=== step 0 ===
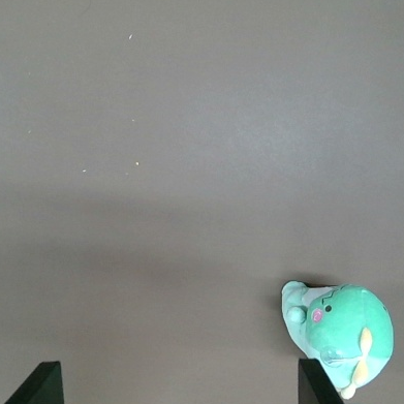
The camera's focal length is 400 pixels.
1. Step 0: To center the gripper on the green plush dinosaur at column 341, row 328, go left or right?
Right, I think.
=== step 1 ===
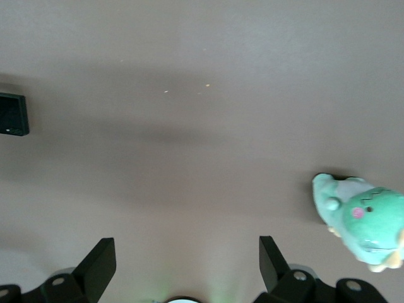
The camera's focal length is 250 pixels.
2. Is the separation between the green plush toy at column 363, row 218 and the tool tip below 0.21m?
No.
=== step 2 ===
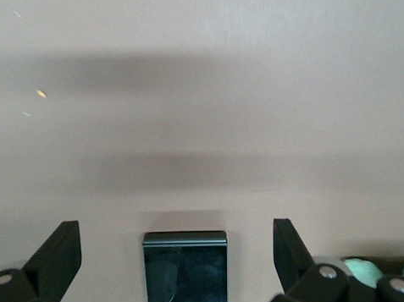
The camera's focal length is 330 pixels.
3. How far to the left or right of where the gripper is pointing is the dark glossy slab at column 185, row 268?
Maybe 0.001m right.
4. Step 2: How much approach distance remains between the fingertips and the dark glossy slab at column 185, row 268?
0.102m or so.
